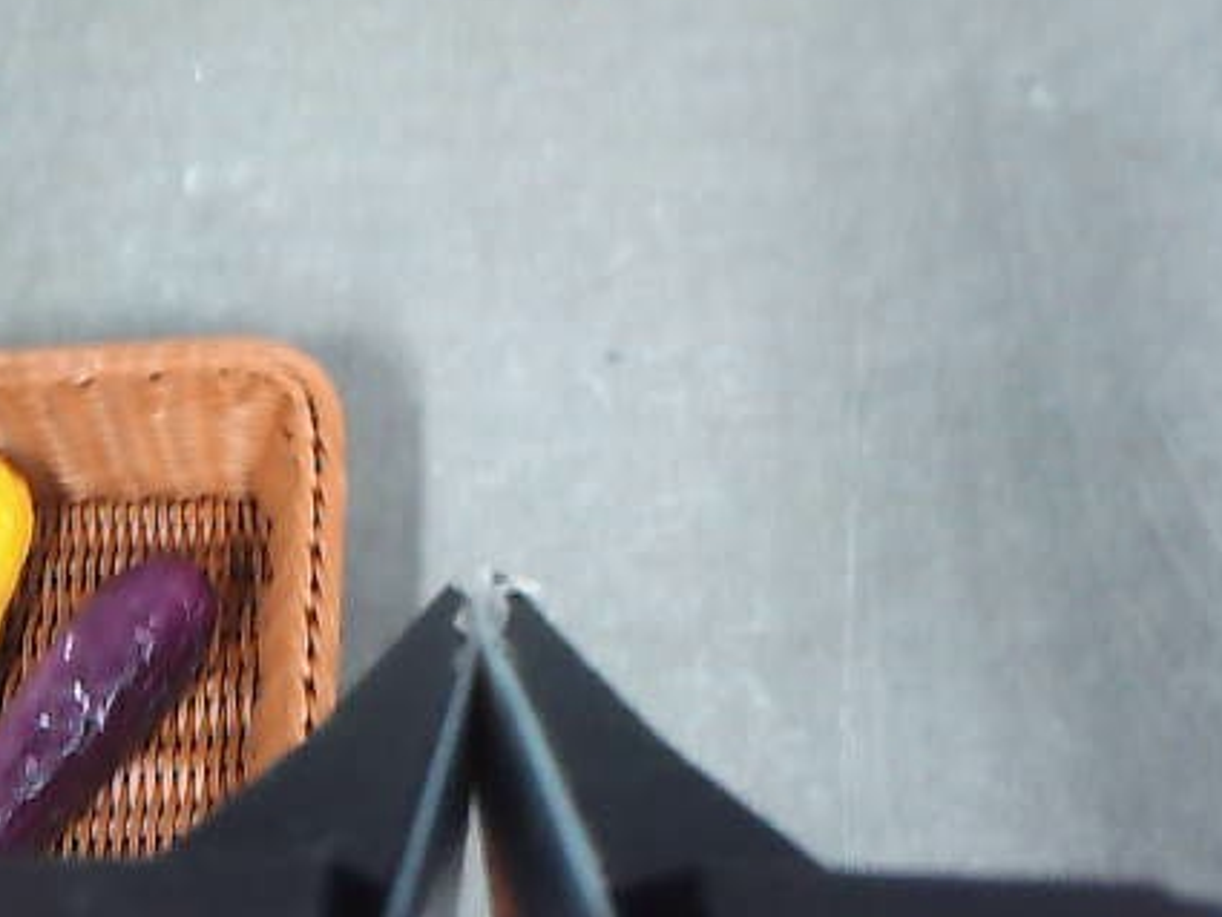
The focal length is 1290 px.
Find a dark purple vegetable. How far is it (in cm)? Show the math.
Position in the image: (116, 668)
Endpoints: (20, 688), (115, 767)
Size in the image = sqrt((115 - 20)^2 + (767 - 688)^2) = 124 px
True size: about 3.7 cm
Distance = focal length * true size / size in the image = 1290 * 3.7 / 124 = 38.5 cm
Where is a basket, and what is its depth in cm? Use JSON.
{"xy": [194, 447], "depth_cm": 44.5}
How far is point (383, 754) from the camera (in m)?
0.092
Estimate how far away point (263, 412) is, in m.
0.431
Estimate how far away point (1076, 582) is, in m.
0.449
